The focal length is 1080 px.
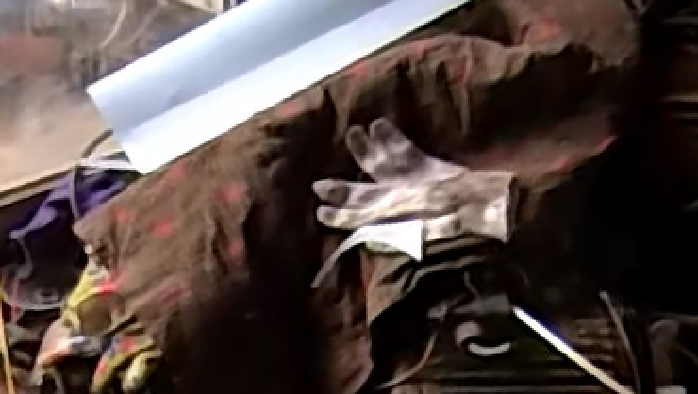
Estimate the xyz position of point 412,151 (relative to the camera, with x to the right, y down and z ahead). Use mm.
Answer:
(64, -46, 1094)

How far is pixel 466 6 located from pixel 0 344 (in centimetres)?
62.4

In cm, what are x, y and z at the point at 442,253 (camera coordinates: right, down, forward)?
(8.8, 5.3, 101.8)

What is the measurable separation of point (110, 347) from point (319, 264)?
0.21 metres

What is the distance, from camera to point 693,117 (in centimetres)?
111.1

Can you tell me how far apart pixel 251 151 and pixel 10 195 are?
14.09 inches

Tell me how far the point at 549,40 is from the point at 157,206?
418 mm

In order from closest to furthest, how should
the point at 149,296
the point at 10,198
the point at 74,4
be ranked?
the point at 149,296
the point at 10,198
the point at 74,4

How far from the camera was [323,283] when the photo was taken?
104.9cm

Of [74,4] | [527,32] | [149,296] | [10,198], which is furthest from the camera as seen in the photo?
[74,4]

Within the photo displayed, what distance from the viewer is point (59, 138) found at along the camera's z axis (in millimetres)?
1640

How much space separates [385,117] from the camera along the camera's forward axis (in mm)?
1083

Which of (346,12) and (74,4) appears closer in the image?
(346,12)

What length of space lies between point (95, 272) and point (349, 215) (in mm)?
248

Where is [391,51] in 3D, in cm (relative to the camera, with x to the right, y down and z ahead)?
(4.3, -14.7, 109.6)

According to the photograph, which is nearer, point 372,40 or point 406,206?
point 406,206

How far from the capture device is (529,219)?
1047 mm

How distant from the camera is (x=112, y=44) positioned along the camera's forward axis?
5.814 ft

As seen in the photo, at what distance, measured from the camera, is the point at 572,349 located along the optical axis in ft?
3.34

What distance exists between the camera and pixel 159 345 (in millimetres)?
990

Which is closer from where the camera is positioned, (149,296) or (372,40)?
(149,296)

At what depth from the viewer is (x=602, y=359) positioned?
1044mm

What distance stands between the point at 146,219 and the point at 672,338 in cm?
54.4
